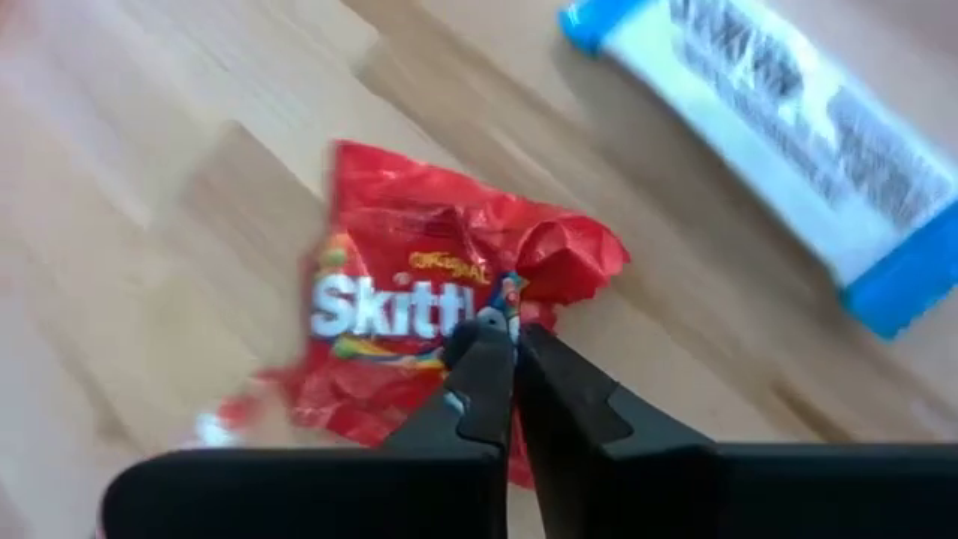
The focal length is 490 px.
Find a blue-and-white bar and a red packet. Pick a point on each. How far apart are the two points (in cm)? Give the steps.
Blue-and-white bar: at (779, 111), depth ≈ 9.7 cm
Red packet: at (434, 300), depth ≈ 11.1 cm
Difference in the image plane ≈ 8.0 cm
Depth difference = 11.1 - 9.7 = 1.4 cm
Total distance = sqrt(difference in the image plane^2 + depth difference^2) = sqrt(8.0^2 + 1.4^2) = 8.1 cm
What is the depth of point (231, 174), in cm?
13.6
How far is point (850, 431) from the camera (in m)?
0.10
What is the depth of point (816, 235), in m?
0.09
